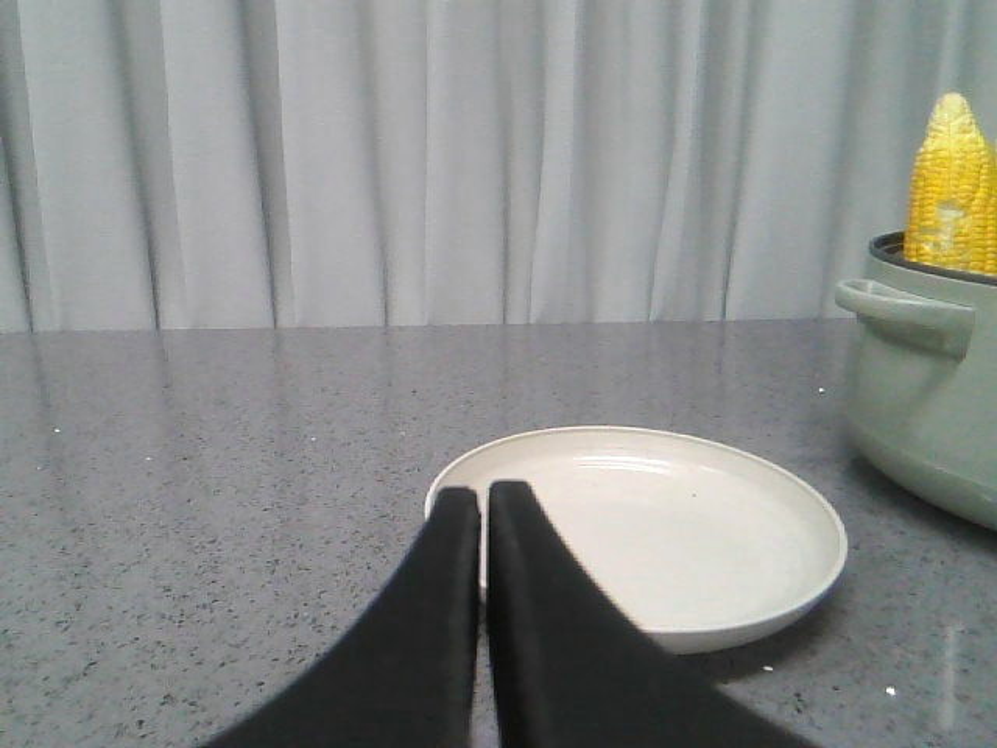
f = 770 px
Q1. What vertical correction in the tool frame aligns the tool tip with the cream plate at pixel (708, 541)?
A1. down 16.2 centimeters

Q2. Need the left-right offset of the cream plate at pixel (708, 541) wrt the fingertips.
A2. right 11.5 centimeters

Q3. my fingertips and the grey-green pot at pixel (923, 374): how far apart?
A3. about 35.4 centimeters

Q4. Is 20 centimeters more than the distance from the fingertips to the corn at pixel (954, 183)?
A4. no

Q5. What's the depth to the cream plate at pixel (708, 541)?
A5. about 38.4 centimeters

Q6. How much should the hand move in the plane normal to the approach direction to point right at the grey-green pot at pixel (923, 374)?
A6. right 22.7 centimeters and down 9.0 centimeters

